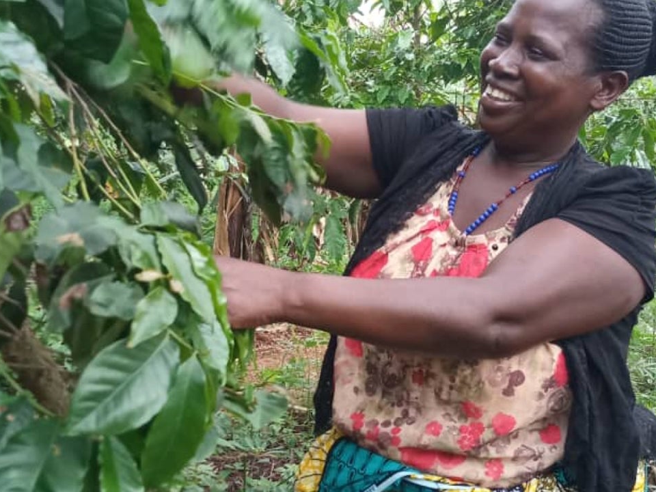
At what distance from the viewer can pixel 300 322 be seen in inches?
35.6

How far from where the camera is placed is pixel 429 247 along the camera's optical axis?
1223 millimetres

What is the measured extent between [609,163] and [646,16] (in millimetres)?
1326

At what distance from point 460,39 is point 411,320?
2.10m

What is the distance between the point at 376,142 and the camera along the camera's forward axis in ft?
4.39

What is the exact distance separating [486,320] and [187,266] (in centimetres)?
49

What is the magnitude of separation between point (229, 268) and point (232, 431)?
1634mm

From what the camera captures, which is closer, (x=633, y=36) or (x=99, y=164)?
(x=99, y=164)

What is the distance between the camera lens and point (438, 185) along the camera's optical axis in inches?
50.6

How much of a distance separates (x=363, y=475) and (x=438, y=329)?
0.38m

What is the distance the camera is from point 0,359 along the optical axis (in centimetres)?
67

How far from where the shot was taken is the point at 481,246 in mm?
1195

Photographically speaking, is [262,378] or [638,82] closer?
[262,378]

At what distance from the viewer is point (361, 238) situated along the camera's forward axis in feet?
4.40

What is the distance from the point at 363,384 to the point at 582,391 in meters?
0.31

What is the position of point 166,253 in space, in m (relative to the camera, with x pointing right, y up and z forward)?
(-0.11, -0.01, 0.56)

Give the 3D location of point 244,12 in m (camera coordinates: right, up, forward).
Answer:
(-0.07, 0.20, 0.73)

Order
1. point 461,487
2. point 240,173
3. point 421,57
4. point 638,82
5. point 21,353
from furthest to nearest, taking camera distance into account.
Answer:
point 638,82 > point 421,57 > point 240,173 > point 461,487 > point 21,353

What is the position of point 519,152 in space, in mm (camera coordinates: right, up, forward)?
(284, 139, 1251)

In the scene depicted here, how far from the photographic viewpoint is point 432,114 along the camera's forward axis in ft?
4.57

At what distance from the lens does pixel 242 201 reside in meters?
3.85

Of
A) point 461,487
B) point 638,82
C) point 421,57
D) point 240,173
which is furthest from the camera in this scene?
point 638,82

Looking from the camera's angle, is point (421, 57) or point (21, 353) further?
point (421, 57)
